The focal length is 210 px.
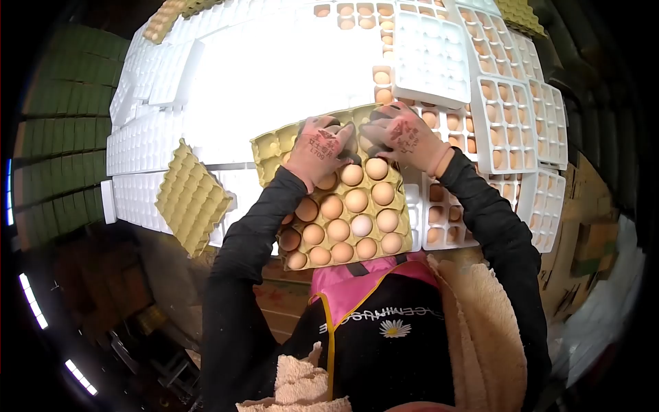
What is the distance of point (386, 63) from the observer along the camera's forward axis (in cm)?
44.3

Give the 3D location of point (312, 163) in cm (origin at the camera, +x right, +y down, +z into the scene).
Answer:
(-2.6, -5.2, 29.7)

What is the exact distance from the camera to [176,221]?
1.924ft

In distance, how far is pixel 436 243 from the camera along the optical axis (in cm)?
52.6

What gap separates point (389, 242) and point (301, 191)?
19.5cm

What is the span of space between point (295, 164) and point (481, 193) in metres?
0.281

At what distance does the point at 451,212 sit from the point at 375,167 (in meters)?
0.274

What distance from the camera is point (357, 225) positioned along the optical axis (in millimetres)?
399

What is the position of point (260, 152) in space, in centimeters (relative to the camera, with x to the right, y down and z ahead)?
(-14.7, -9.9, 41.7)

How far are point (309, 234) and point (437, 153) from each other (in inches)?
10.89

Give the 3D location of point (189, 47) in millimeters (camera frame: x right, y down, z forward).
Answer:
(-474, -508, 442)

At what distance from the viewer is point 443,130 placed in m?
0.452

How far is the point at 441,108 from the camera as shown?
446 millimetres

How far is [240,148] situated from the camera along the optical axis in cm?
53.5

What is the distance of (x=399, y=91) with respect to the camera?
0.425 meters

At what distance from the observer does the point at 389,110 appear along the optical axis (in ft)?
0.990
